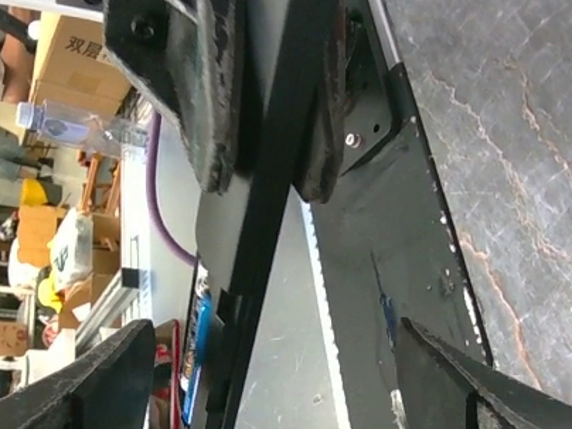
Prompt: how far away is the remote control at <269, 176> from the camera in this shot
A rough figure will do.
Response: The distance from the camera to the remote control at <269, 176> is 11 cm.

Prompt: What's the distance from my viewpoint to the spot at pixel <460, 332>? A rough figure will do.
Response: The distance between the lens and the spot at pixel <460, 332> is 30 cm.

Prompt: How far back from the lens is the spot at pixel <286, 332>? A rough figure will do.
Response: The camera sees the spot at pixel <286, 332> at a depth of 44 cm.

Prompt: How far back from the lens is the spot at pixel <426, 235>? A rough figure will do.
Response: The spot at pixel <426, 235> lies at roughly 34 cm from the camera.

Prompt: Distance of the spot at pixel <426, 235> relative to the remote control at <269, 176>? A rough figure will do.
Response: Measured point to point, the remote control at <269, 176> and the spot at pixel <426, 235> are 25 cm apart.

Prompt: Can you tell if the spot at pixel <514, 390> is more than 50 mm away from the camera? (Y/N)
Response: Y

